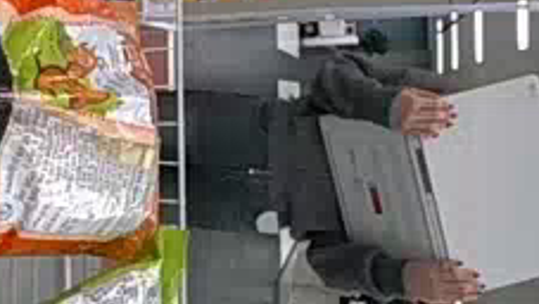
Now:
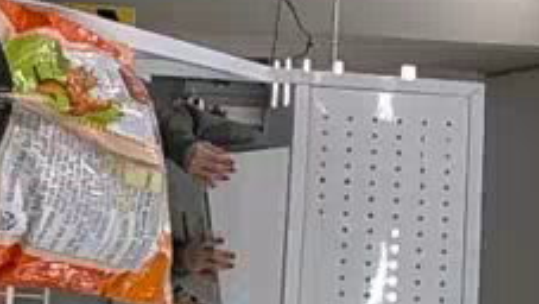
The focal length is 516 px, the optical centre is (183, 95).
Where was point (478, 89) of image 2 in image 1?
out of view
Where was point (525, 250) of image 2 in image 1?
out of view
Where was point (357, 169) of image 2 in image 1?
out of view
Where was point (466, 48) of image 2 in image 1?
out of view
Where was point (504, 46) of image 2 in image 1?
out of view
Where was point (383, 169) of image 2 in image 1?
out of view
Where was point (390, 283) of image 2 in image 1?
out of view
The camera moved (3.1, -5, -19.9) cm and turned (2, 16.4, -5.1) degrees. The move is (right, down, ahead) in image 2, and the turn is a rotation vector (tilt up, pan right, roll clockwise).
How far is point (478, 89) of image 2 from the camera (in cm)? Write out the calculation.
Same point in image 1: out of view, so can't triangulate
Depth by eye ≈ 52.7 cm
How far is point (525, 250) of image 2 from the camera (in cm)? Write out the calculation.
Same point in image 1: out of view, so can't triangulate
Depth by eye ≈ 237.0 cm
